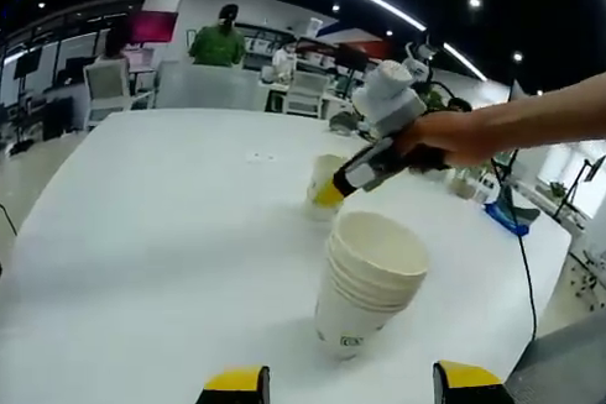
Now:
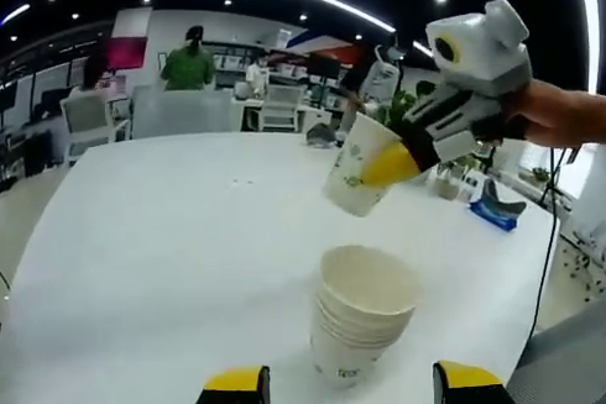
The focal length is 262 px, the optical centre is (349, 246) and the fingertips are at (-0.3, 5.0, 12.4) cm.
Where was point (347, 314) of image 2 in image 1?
[360, 271]
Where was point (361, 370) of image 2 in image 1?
[364, 339]
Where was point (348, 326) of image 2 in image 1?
[358, 284]
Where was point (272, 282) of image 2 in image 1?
[281, 250]
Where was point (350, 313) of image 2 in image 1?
[363, 270]
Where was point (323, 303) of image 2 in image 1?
[337, 261]
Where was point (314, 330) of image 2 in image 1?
[321, 296]
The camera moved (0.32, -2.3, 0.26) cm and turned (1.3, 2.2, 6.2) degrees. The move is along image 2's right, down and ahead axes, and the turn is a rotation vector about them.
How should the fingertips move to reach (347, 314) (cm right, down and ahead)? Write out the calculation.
In image 1: (360, 271)
Lens distortion: small
Corrected for the turn = (360, 271) rotated by (-1.3, -2.2, -6.2) degrees = (353, 276)
Disparity in y = 276 - 314 = -38 px
Pixels from centre = 276 - 246 = 30 px
Depth = (focal length · move down - pixels from centre · move ahead) / disparity = (262 · (-2.3) - 30 · 0.26) / (-38) = (-602.6 - 7.8) / (-38) = -610.4 / (-38) = 16.1 cm
Right of the camera = (x - centre x) · depth / focal length = (347 - 349) · 16.1 / 262 = -0.1 cm
Down from the camera = (y - centre y) · depth / focal length = (314 - 246) · 16.1 / 262 = 4.2 cm
From the fingertips = (right, down, depth) - fingertips = (-0.1, 4.2, 16.1) - (-0.3, 5.0, 12.4) = (0.2, -0.8, 3.7) cm
Between the fingers? no
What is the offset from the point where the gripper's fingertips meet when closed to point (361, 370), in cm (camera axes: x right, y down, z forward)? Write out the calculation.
In image 1: (364, 339)
Lens distortion: too large to triangulate
Depth ≈ 19.6 cm
Right of the camera ≈ 1.0 cm
Down from the camera ≈ 10.1 cm
From the fingertips = (right, down, depth) - fingertips = (1.0, 10.1, 19.6) - (-0.3, 5.0, 12.4) = (1.3, 5.1, 7.2) cm
Between the fingers? no
